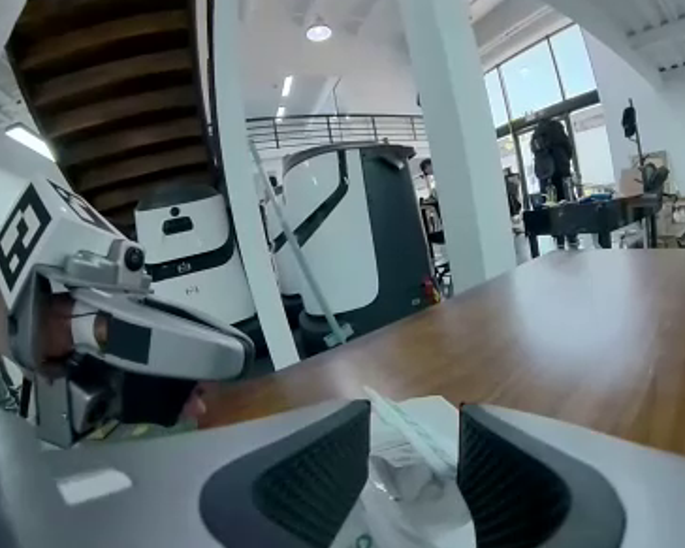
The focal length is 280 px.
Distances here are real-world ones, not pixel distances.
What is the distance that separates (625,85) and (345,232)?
19.350 ft

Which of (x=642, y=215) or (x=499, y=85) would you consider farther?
(x=499, y=85)

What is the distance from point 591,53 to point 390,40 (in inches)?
181.72

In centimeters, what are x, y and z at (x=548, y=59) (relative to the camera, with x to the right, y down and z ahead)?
(425.4, -481.9, 420.3)

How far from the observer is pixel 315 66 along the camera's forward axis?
602.3cm

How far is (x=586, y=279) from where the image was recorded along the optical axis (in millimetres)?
436

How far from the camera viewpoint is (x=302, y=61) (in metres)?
5.808

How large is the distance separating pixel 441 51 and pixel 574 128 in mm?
5968

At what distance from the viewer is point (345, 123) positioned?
22.035 feet

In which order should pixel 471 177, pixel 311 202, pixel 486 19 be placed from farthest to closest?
pixel 486 19 > pixel 311 202 > pixel 471 177

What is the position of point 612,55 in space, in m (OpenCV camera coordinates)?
(4.579, -4.032, 2.790)

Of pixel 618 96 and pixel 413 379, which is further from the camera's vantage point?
pixel 618 96

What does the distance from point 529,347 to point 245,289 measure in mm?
1637

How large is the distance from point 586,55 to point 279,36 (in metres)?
6.465

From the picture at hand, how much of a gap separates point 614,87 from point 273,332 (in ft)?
21.228

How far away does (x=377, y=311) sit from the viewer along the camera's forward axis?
4.502 ft

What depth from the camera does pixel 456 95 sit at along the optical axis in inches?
36.65

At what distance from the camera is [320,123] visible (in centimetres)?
668.8

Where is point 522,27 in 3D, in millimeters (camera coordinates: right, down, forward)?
(3623, -5530, 4159)

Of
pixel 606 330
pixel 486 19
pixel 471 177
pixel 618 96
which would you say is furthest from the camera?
pixel 486 19

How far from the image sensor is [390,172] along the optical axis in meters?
1.361

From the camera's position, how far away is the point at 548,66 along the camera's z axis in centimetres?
427.9

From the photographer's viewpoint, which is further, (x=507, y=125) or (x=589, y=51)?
(x=507, y=125)
